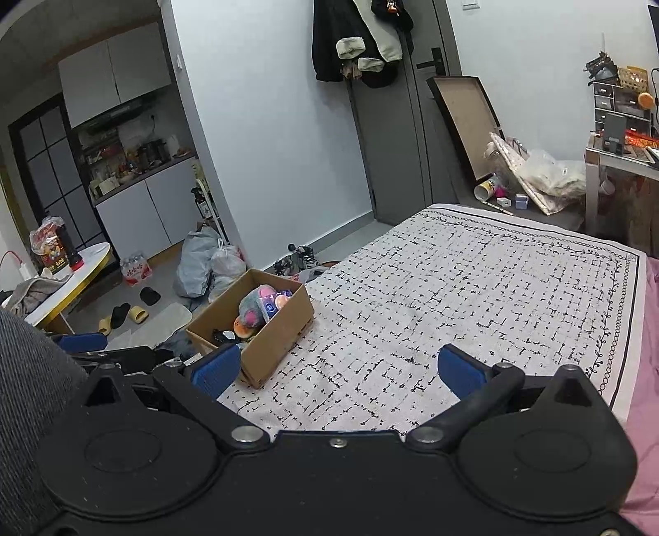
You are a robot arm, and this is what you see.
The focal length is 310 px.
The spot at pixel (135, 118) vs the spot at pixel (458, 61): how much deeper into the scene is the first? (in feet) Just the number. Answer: 3.8
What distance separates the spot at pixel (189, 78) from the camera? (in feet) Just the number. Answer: 3.7
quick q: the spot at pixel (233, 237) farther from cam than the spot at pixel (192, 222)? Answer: No
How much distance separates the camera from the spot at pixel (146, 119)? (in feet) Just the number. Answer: 7.5
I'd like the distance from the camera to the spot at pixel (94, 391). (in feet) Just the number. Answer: 0.2
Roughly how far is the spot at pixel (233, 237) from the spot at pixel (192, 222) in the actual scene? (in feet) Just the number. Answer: 3.7
